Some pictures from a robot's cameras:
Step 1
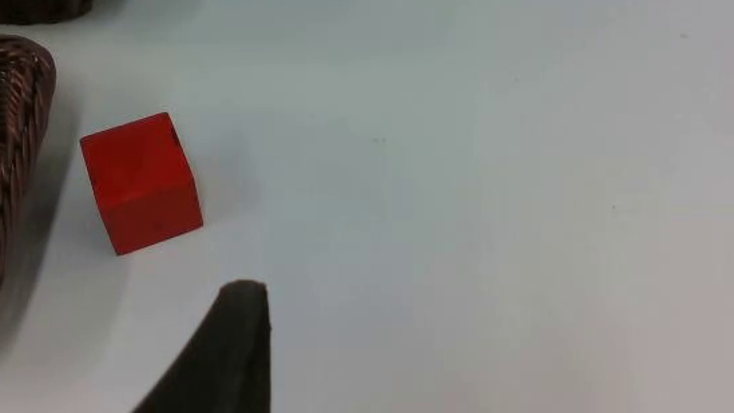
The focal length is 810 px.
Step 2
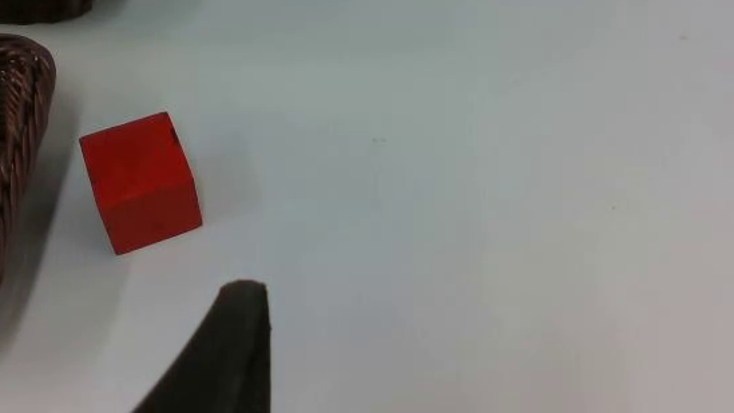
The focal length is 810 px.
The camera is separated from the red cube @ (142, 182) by forty-one centimetres.
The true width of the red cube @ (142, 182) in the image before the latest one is five centimetres.
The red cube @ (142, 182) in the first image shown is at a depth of forty-one centimetres.
